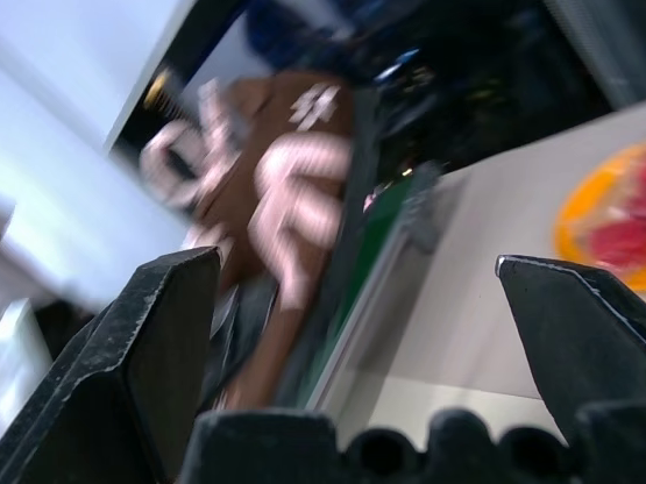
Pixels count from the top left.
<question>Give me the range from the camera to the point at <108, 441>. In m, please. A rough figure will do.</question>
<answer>0.06 m from the camera.</answer>
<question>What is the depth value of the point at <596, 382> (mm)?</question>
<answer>Approximately 69 mm.</answer>
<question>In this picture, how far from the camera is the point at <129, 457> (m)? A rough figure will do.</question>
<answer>0.06 m from the camera.</answer>
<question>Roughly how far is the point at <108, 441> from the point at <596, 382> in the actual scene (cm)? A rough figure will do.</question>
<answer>About 7 cm.</answer>
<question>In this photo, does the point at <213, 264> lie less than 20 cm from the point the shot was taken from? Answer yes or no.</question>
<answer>Yes</answer>
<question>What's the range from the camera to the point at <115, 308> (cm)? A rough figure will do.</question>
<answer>I'd estimate 7 cm.</answer>
